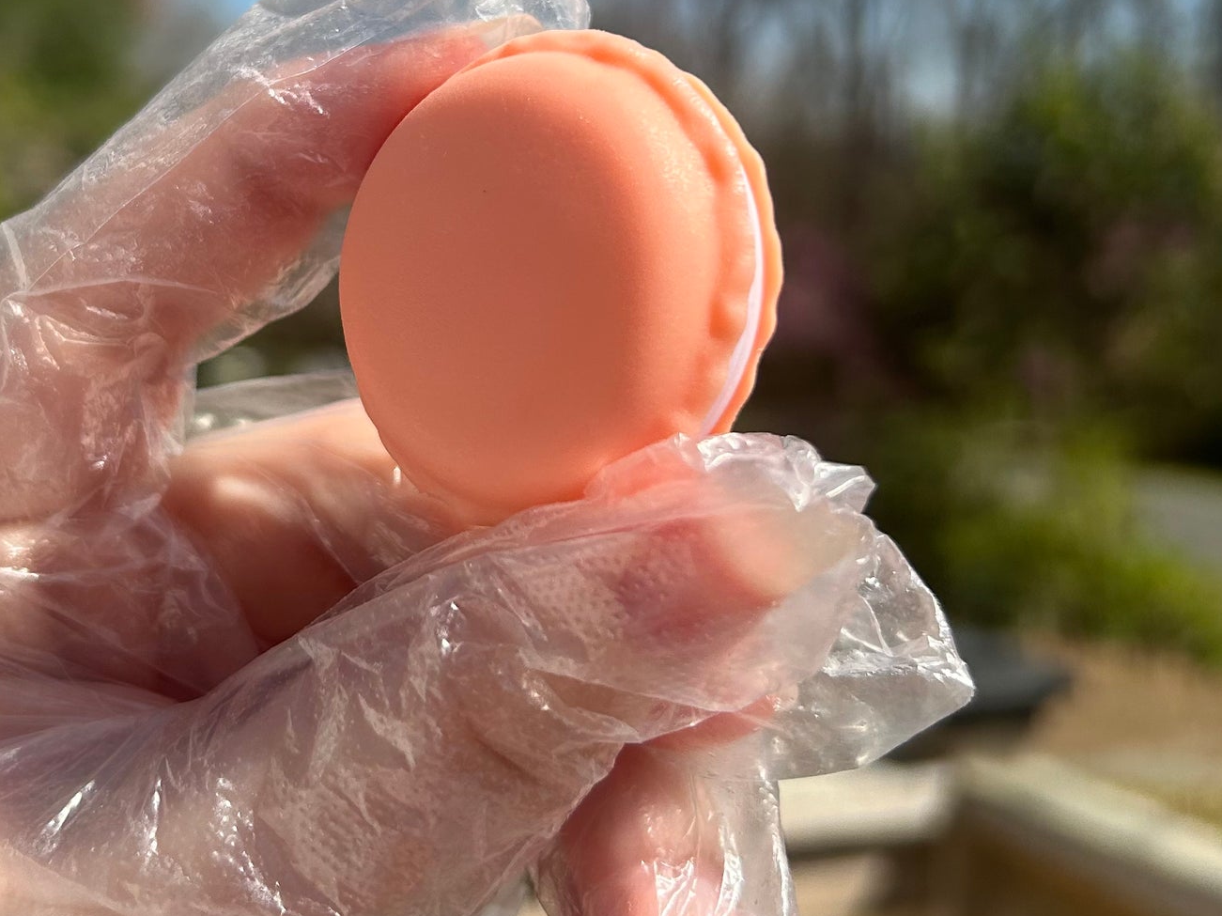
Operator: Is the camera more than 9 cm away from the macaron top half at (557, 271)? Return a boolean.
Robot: true
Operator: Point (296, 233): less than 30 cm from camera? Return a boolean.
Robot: true
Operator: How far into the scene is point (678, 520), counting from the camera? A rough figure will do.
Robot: 16 cm
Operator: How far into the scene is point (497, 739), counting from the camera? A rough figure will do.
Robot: 16 cm
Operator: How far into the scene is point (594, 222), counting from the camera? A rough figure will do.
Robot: 16 cm
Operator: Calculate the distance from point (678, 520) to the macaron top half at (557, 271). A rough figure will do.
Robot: 2 cm
